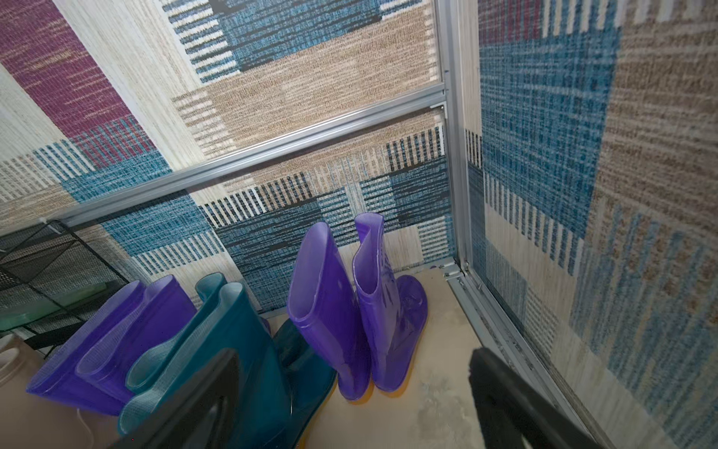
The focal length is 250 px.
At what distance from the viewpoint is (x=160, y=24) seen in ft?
1.32

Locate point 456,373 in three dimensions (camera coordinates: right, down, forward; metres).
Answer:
(0.176, 0.244, 0.435)

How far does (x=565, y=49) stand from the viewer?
24.0cm

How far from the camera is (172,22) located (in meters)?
0.40

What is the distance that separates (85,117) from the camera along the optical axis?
1.481 feet

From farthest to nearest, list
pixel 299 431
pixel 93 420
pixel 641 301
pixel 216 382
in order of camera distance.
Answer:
pixel 93 420 > pixel 299 431 > pixel 641 301 > pixel 216 382

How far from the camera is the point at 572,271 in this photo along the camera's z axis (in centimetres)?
31.4

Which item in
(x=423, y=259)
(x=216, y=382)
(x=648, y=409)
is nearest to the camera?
(x=216, y=382)

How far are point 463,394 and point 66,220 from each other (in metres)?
0.81

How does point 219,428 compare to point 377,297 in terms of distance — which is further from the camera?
point 377,297

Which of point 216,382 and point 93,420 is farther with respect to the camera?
point 93,420

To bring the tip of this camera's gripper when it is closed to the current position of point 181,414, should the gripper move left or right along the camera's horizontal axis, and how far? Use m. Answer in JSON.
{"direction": "left", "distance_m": 0.046}

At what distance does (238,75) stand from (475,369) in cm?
52.5

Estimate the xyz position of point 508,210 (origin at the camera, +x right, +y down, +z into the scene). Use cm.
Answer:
(25.6, -1.9, 41.9)

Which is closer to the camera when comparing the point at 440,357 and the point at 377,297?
the point at 377,297

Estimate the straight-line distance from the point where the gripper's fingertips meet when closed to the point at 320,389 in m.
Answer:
0.42

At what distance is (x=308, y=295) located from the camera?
1.007 ft

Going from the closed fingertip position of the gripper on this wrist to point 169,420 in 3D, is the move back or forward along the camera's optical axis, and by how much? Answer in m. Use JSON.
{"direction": "back", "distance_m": 0.033}

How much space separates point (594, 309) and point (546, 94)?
23.9 cm

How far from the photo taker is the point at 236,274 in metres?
0.66

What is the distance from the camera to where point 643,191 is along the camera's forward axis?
0.674 ft

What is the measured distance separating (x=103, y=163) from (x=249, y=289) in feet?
1.29

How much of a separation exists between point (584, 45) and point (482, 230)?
37.2 centimetres

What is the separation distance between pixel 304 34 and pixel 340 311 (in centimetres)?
42.5

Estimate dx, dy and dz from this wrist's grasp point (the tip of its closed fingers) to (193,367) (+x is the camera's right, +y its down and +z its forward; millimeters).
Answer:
(-172, 93, 172)

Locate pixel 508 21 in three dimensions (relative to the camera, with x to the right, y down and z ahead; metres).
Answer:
(0.185, -0.226, 0.303)

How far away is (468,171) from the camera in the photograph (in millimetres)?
531
